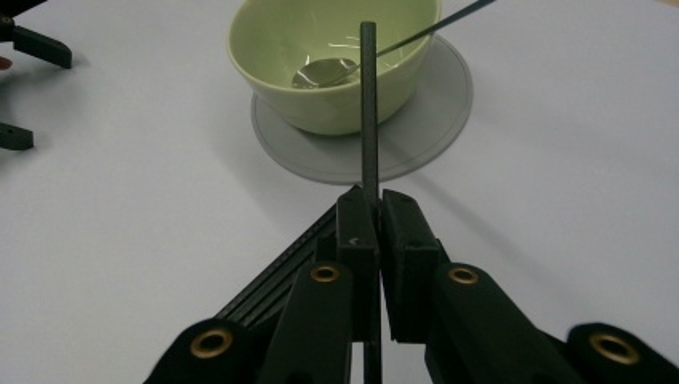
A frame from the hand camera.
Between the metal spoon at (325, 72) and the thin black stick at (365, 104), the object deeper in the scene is the metal spoon.
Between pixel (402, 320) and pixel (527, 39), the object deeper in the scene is pixel (527, 39).
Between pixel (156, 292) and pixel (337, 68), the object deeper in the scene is pixel (337, 68).
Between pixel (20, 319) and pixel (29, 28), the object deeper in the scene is pixel (29, 28).
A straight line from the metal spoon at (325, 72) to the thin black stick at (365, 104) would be 14 centimetres long.
